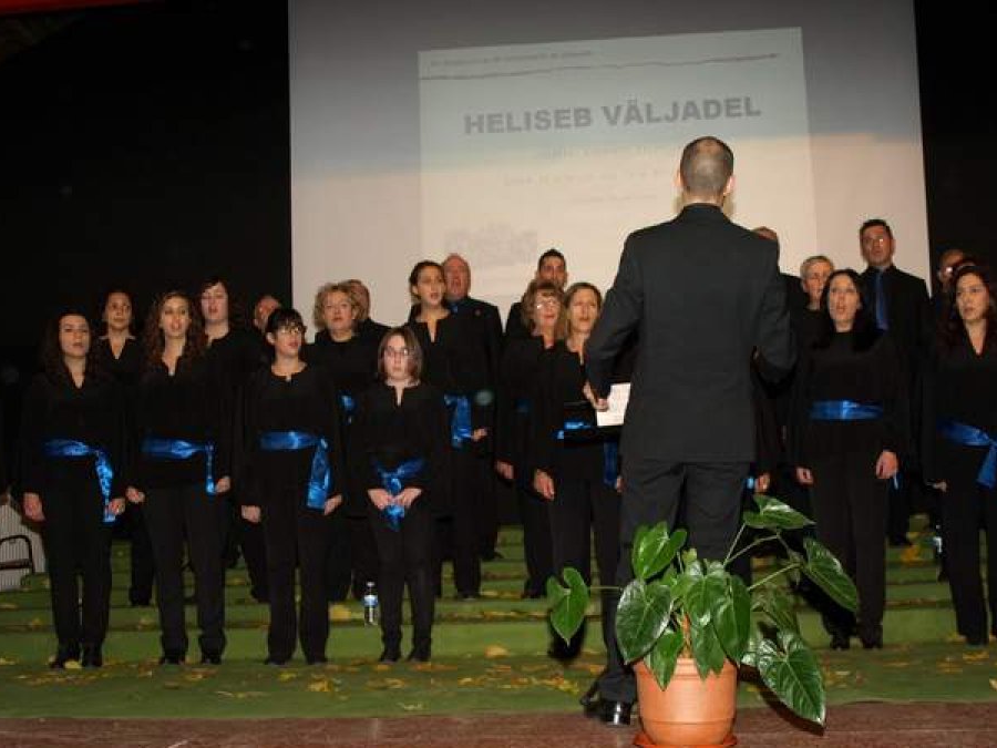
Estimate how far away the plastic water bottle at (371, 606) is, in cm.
655.9
